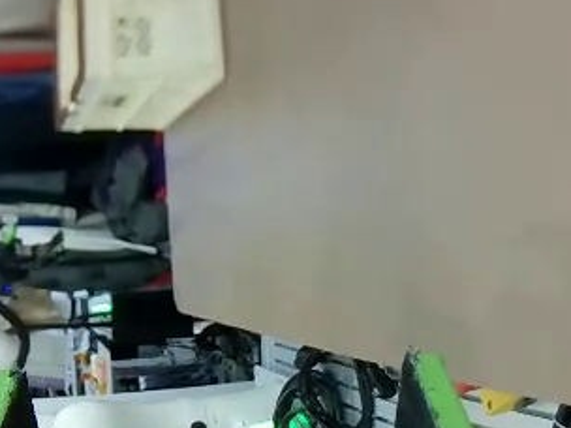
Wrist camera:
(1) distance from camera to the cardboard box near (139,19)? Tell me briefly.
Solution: It's about 90.4cm away.
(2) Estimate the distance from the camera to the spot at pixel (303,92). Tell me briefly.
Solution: I'd estimate 72.2cm.
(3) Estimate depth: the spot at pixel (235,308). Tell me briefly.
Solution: Looks like 94.5cm.
